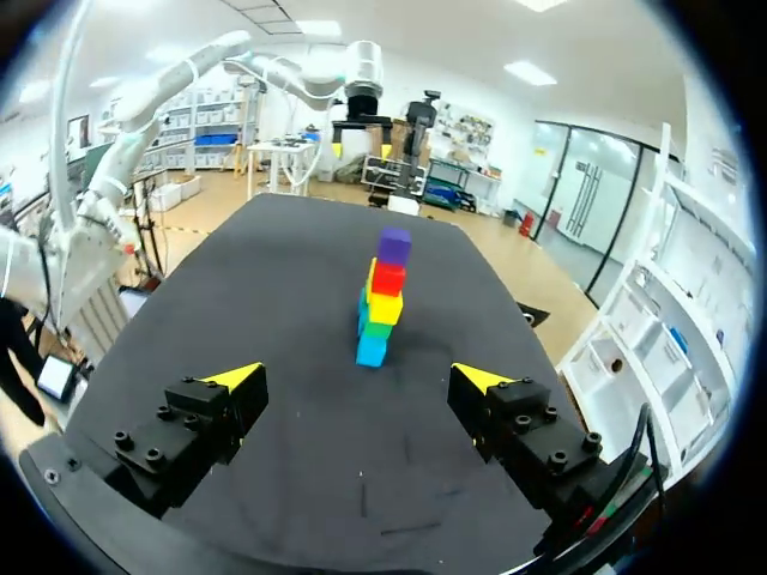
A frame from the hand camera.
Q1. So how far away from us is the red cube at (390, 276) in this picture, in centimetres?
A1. Roughly 25.4 centimetres

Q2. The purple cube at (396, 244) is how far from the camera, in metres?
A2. Roughly 0.254 metres

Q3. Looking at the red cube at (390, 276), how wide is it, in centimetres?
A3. Roughly 3.2 centimetres

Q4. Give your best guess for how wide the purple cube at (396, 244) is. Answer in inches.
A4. Roughly 1.3 inches

